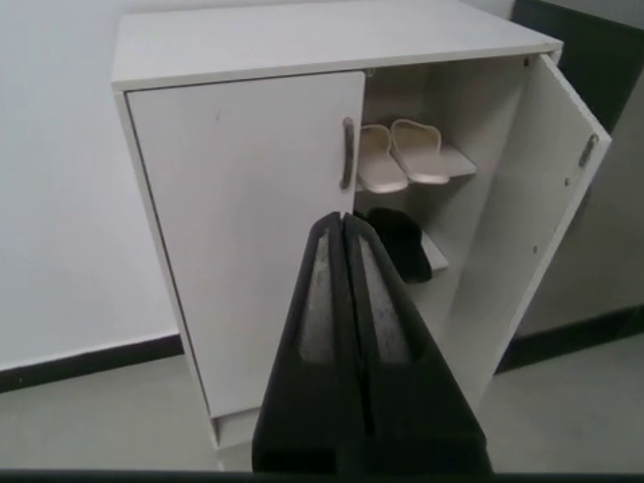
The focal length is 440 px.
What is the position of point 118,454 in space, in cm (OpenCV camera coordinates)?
(-42.3, 44.3, 89.0)

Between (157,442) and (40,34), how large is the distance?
2.560 feet

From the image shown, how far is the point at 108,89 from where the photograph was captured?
64.7 centimetres

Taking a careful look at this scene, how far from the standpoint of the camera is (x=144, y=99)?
16.04 inches

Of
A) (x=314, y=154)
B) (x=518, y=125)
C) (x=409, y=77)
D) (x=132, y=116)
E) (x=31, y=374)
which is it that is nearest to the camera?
(x=132, y=116)

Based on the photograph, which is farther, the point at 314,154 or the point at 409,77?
the point at 409,77

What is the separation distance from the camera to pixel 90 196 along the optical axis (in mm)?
749

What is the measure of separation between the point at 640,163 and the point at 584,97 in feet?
0.443

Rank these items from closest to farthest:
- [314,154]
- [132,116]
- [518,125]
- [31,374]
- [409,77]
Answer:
[132,116] < [314,154] < [518,125] < [409,77] < [31,374]

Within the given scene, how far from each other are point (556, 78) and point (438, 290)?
1.583 feet

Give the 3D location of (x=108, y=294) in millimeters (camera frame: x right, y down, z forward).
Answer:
(-444, 110, 892)

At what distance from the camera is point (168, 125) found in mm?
430

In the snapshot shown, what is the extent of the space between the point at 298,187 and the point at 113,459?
2.439ft

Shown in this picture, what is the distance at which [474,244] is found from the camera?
784mm

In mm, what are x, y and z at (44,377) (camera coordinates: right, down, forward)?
(-630, 310, 967)

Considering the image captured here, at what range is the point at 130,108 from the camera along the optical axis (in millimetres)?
408

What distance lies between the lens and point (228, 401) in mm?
773

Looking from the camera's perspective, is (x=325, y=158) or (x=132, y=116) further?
(x=325, y=158)

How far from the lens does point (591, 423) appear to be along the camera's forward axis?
1026mm

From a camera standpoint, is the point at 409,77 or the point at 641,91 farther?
the point at 409,77

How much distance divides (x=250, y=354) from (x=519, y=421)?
2.235ft

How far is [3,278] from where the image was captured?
799mm

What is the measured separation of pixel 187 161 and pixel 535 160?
454mm
